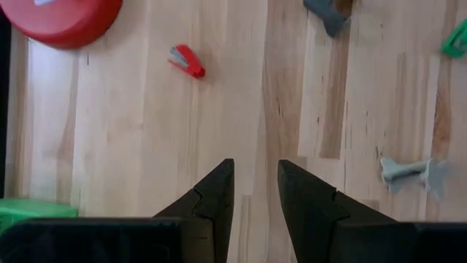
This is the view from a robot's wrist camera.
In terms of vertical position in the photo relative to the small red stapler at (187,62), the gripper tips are further down.
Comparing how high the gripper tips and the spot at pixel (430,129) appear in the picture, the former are lower.
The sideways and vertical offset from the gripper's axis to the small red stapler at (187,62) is 6.1 cm left and 4.1 cm up.
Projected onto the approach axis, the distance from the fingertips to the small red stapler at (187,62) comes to 16.7 cm.
